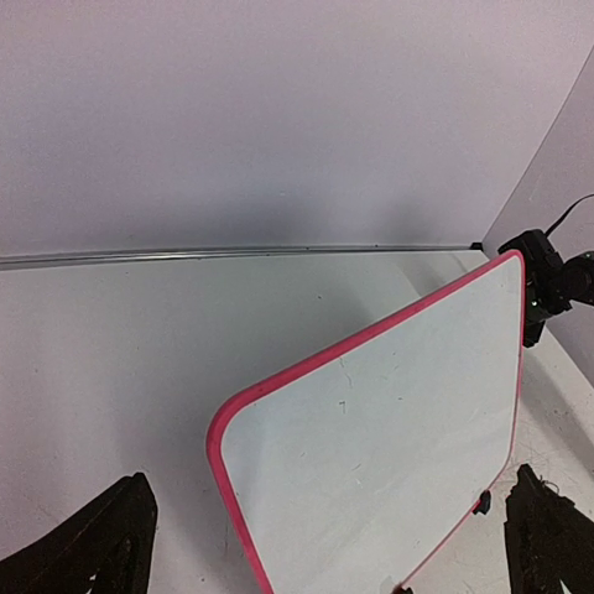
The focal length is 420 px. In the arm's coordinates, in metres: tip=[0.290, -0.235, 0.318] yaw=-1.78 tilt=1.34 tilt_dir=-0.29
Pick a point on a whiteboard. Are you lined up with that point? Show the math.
Whiteboard: at (385, 432)
Going straight down, the gripper lands: below the picture
Offset right in the picture ≈ 0.078 m
Offset up in the picture ≈ 0.103 m
Picture right, in the arm's axes = (cos(yaw), sin(yaw)) = (cos(-1.78), sin(-1.78)) = (-0.208, -0.978)
Picture up, in the arm's axes = (-sin(yaw), cos(yaw)) = (0.978, -0.208)
Move = offset right * picture right + offset up * picture up = 0.078 * (-0.208, -0.978) + 0.103 * (0.978, -0.208) = (0.085, -0.098) m
Target = tip + move = (0.290, -0.235) + (0.085, -0.098) = (0.375, -0.333) m
Length of the move = sqrt(0.085^2 + (-0.098)^2) = 0.130 m
Lined up (within 0.02 m)? 0.130 >= 0.02, so no
